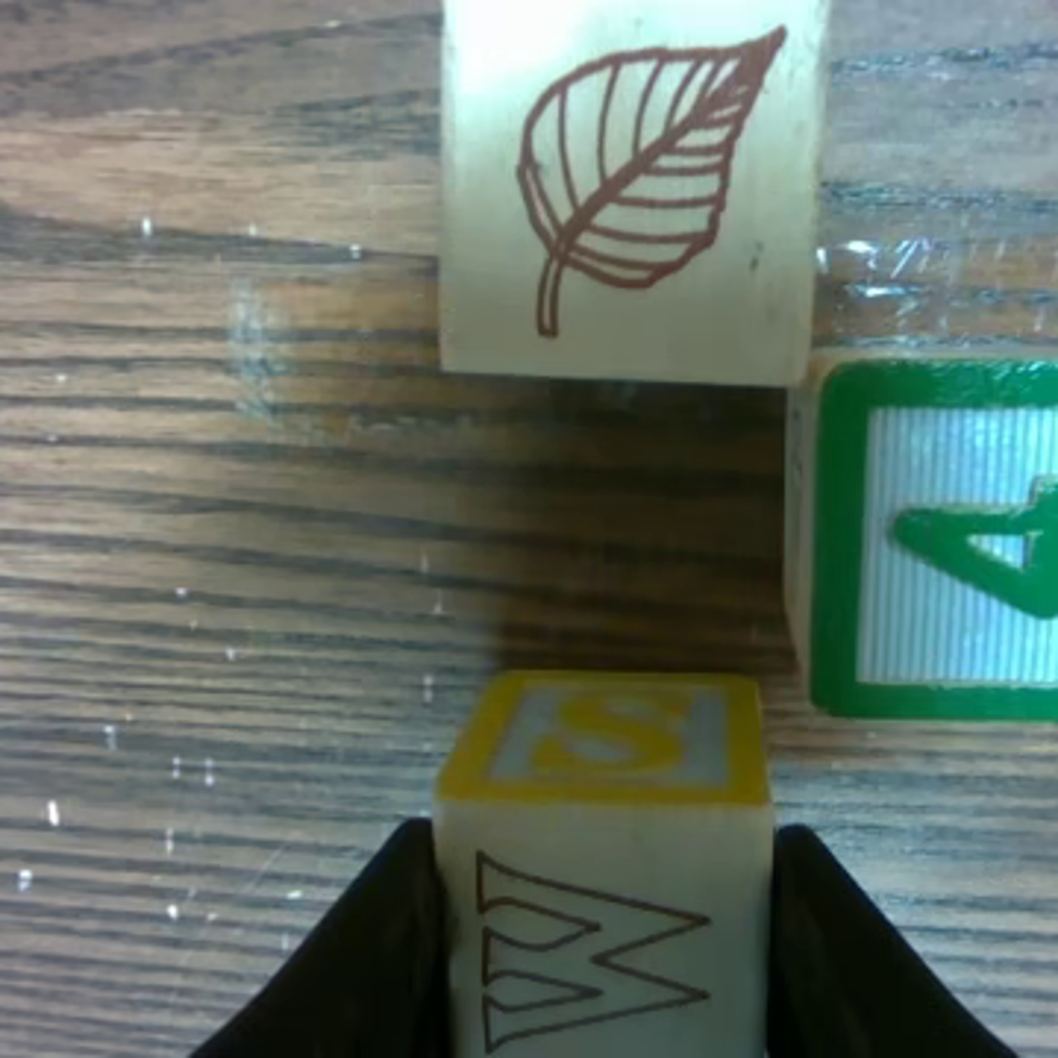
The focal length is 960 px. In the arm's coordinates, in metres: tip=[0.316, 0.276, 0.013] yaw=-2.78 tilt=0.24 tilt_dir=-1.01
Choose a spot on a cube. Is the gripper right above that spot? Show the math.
Cube: pixel (601, 789)
Going straight down, the gripper lands at: (632, 875)
Gap right in the image ≈ -0.002 m
Gap up in the image ≈ 0.015 m
Image right, in the arm's axes = (cos(yaw), sin(yaw)) = (cos(-2.78), sin(-2.78)) = (-0.935, -0.354)
Image up, in the arm's axes = (-sin(yaw), cos(yaw)) = (0.354, -0.935)
Move = gap right · image right + gap up · image up = -0.002 · (-0.935, -0.354) + 0.015 · (0.354, -0.935) = (0.007, -0.013) m
Goal = tip + move = (0.316, 0.276) + (0.007, -0.013) = (0.323, 0.263) m
Distance to move = √(0.007² + (-0.013)²) = 0.015 m
Lined up (within 0.02 m)? 0.015 < 0.02, so yes
